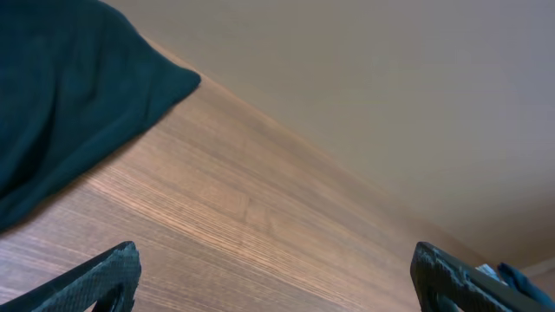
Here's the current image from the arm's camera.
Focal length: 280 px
Query: With depth held fixed, what translation aligns the gripper with the dark cloth near (91,86)?
Result: 8.6 inches to the left and 0.1 inches up
Query: Question for the scene: gripper goes 5 inches ahead in its facing direction — is the dark cloth near (91,86) still beyond it?
Result: Yes
